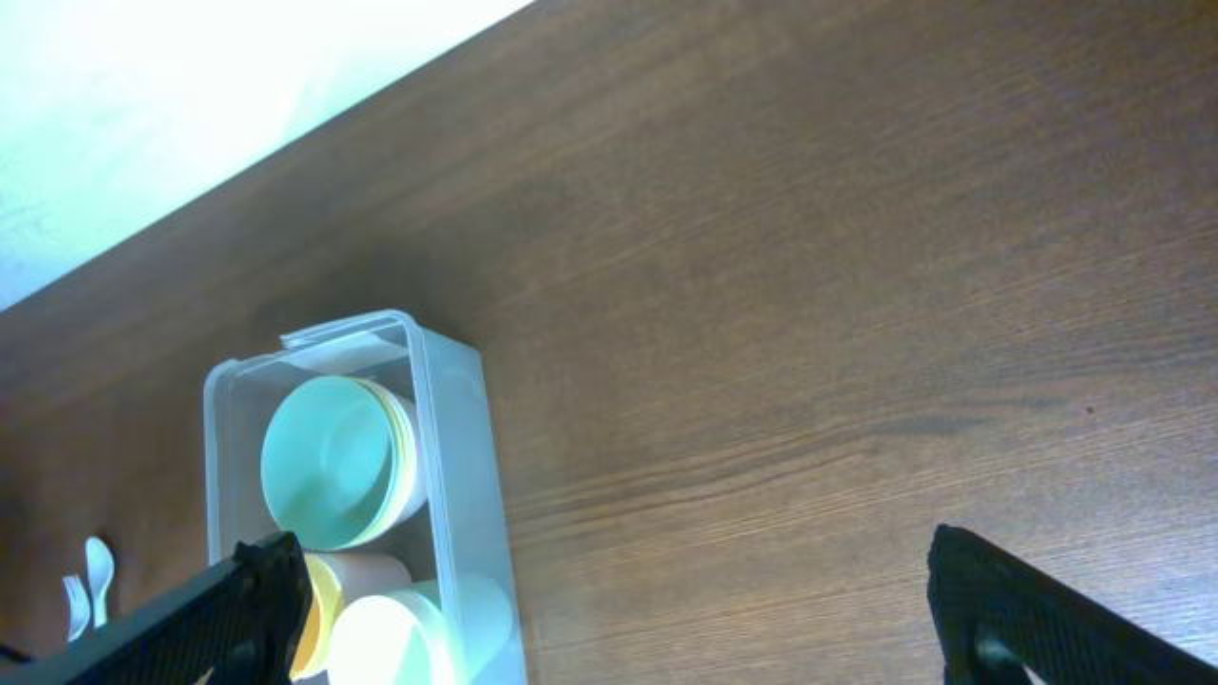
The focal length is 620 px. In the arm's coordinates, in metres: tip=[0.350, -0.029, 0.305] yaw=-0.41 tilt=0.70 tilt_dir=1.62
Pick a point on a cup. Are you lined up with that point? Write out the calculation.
Cup: at (349, 577)
Going straight down, the gripper lands at: (780, 483)
Gap right in the image ~ -0.262 m
Gap up in the image ~ -0.060 m
Image right, in the arm's axes = (cos(yaw), sin(yaw)) = (cos(-0.41), sin(-0.41)) = (0.917, -0.399)
Image up, in the arm's axes = (-sin(yaw), cos(yaw)) = (0.399, 0.917)
Move = gap right * image right + gap up * image up = -0.262 * (0.917, -0.399) + (-0.060) * (0.399, 0.917) = (-0.264, 0.050) m
Goal = tip + move = (0.350, -0.029) + (-0.264, 0.050) = (0.086, 0.021) m
Length of the move = sqrt((-0.264)**2 + 0.050**2) = 0.269 m
Lined up (within 0.02 m)? 0.269 >= 0.02, so no
